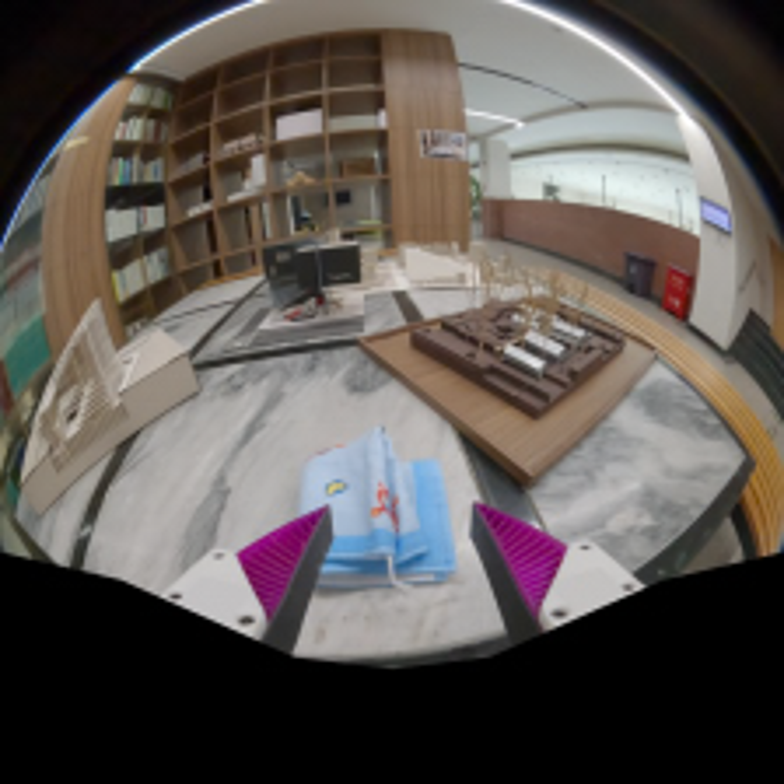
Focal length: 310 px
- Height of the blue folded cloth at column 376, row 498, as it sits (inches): 2.7
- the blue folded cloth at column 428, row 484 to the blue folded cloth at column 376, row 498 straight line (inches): 2.9
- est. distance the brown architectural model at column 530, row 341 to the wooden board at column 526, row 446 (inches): 8.8
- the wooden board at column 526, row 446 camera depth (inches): 13.9
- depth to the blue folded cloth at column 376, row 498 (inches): 9.7
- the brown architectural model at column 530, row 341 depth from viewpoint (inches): 19.5
